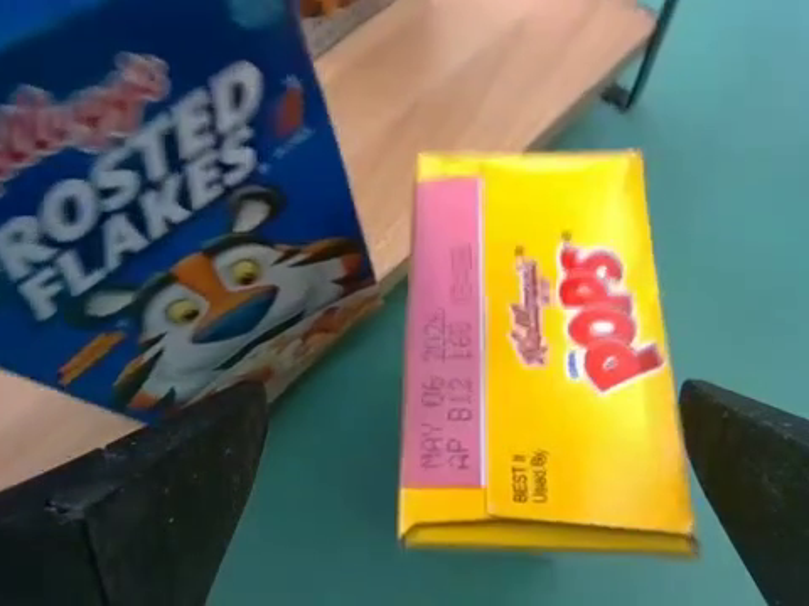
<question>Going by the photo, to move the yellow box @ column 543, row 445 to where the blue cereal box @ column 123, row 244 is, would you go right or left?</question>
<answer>left</answer>
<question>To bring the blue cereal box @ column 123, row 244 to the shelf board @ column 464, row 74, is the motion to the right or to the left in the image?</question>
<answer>right</answer>
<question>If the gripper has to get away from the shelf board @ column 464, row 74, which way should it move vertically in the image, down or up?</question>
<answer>down</answer>
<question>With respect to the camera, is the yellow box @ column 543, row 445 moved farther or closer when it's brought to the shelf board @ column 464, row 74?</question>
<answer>farther</answer>
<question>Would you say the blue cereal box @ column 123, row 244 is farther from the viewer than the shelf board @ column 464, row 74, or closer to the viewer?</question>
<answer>closer</answer>
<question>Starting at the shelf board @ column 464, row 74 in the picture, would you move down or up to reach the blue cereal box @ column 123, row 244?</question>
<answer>down</answer>
